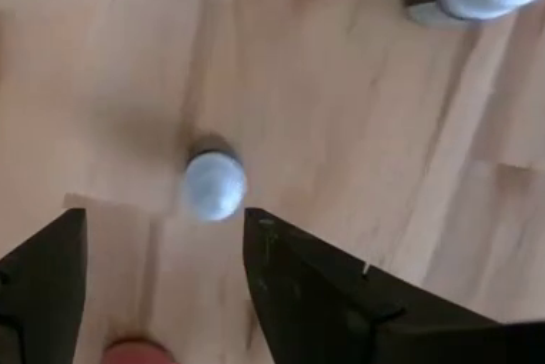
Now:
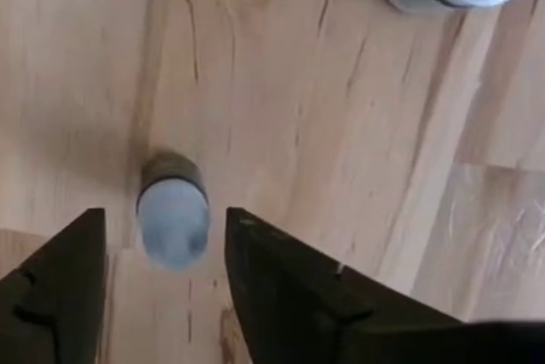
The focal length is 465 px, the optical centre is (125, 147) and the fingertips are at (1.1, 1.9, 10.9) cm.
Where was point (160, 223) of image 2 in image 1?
[202, 192]
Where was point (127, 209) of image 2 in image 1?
[174, 179]
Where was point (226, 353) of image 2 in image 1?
[253, 318]
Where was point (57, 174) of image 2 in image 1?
[117, 149]
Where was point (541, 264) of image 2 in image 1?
out of view
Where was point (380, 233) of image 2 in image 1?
[399, 219]
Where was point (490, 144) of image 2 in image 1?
[502, 145]
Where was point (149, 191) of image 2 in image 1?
[193, 163]
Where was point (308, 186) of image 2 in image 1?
[335, 171]
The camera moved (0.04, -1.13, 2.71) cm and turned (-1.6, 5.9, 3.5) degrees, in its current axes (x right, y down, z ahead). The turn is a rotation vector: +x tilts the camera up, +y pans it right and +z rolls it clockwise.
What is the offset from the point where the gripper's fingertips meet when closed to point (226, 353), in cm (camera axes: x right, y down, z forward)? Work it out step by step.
Match in image 1: (253, 318)
Lens distortion: small
With the camera's turn undone = (253, 318) rotated by (1.6, -5.9, -3.5) degrees = (211, 293)
Parallax in y = 293 − 353 = -60 px
Pixels from centre = 293 − 147 = 146 px
Depth = (focal length × move down − pixels from centre × move ahead) / parallax = (465 × (-1.13) − 146 × 2.71) / (-60) = (-525.45 − 395.66) / (-60) = -921.11 / (-60) = 15.4 cm
Right of the camera = (x − centre x) × depth / focal length = (226 − 125) × 15.4 / 465 = 3.3 cm
Down from the camera = (y − centre y) × depth / focal length = (353 − 147) × 15.4 / 465 = 6.8 cm
From the fingertips = (right, down, depth) − fingertips = (3.3, 6.8, 15.4) − (1.1, 1.9, 10.9) = (2.2, 4.9, 4.5) cm
Between the fingers? no
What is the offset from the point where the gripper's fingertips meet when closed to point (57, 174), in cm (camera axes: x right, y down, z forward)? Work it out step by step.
Match in image 1: (117, 149)
Lens distortion: small
With the camera's turn undone = (117, 149) rotated by (1.6, -5.9, -3.5) degrees = (69, 138)
Parallax in y = 138 − 174 = -36 px
Pixels from centre = 138 − 147 = -9 px
Depth = (focal length × move down − pixels from centre × move ahead) / parallax = (465 × (-1.13) − (-9) × 2.71) / (-36) = (-525.45 − (-24.39)) / (-36) = -501.06 / (-36) = 13.9 cm
Right of the camera = (x − centre x) × depth / focal length = (57 − 125) × 13.9 / 465 = -2.0 cm
Down from the camera = (y − centre y) × depth / focal length = (174 − 147) × 13.9 / 465 = 0.8 cm
From the fingertips = (right, down, depth) − fingertips = (-2.0, 0.8, 13.9) − (1.1, 1.9, 10.9) = (-3.1, -1.1, 3.0) cm
Between the fingers? no
